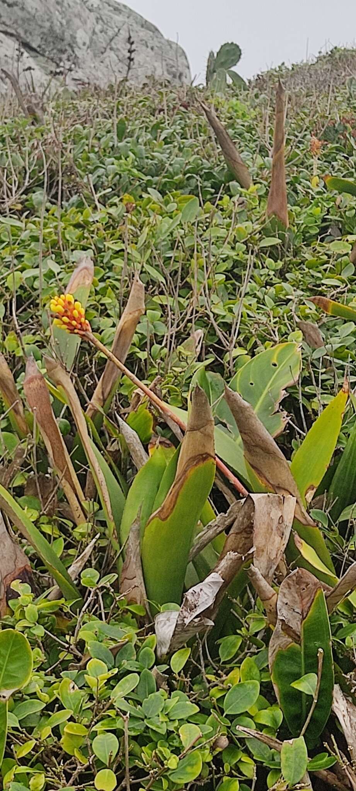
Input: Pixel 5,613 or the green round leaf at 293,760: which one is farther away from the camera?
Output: It's pixel 5,613.
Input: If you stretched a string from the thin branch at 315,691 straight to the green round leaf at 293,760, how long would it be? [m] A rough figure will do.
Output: About 0.1 m apart.
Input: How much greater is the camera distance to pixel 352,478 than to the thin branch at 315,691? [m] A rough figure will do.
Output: 0.4 m behind.
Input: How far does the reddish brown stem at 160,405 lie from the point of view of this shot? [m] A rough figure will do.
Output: Close to 1.3 m.
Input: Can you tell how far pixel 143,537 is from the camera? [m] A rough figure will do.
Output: Roughly 1.4 m.
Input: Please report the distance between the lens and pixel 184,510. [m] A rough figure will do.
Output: About 1.3 m from the camera.
